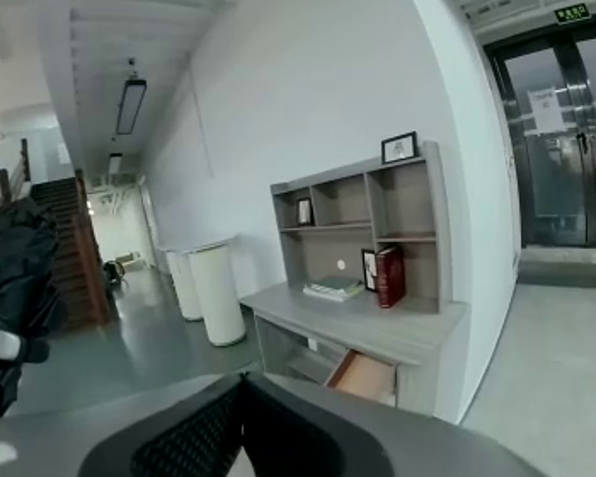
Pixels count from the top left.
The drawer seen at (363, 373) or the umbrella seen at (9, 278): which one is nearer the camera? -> umbrella
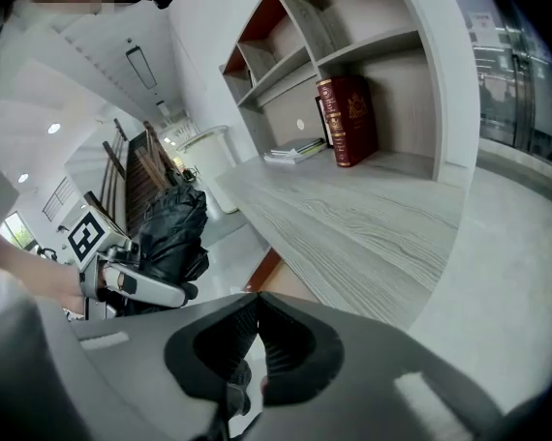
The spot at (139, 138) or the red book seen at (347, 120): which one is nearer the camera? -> red book seen at (347, 120)
